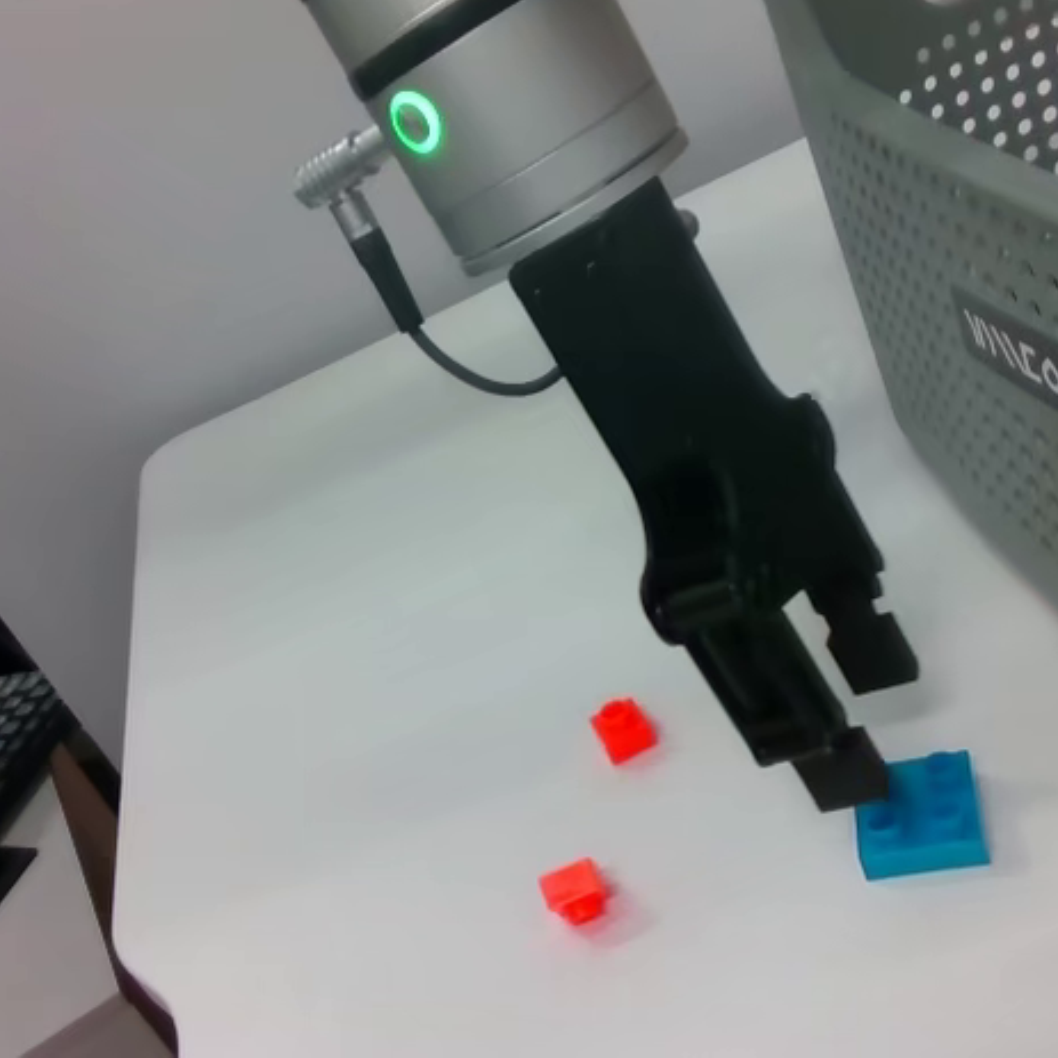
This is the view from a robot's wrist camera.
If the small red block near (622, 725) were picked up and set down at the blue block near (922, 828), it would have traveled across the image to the right.
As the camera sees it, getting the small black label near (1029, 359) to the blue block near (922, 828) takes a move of 0.7 inches left, 4.7 inches down and 1.0 inches forward.
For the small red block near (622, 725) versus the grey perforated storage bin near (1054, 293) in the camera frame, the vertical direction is down.
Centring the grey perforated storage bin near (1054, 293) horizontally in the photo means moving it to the left.
